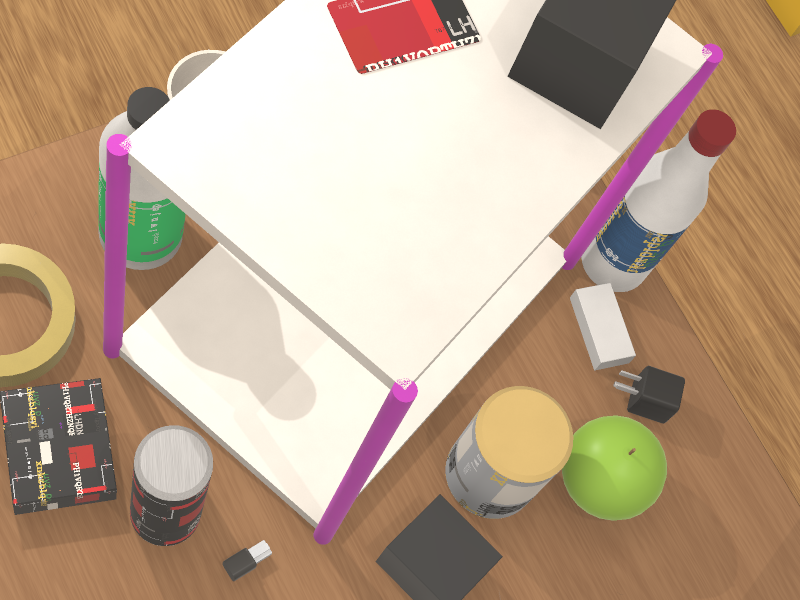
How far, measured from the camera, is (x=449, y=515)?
43.56 inches

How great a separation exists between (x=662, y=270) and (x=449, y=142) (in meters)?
1.238

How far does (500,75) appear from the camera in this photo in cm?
93.0

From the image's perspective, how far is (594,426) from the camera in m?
1.144

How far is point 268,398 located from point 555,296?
266mm

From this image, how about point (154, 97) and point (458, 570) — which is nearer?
point (154, 97)

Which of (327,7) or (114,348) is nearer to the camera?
(327,7)

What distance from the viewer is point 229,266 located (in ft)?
3.904

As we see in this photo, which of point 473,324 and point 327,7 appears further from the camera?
point 473,324

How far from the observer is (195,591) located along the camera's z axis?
3.600ft

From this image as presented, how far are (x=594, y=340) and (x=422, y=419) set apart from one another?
6.43 inches

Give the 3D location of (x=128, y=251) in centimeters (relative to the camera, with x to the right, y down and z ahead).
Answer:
(-21.3, -3.8, 116.0)

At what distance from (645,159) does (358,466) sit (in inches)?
12.74

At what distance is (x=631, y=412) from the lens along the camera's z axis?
1216 millimetres

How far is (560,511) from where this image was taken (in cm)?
117.6

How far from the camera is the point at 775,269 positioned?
2128mm

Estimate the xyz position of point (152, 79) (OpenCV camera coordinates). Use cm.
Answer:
(-34.4, -30.7, 205.9)
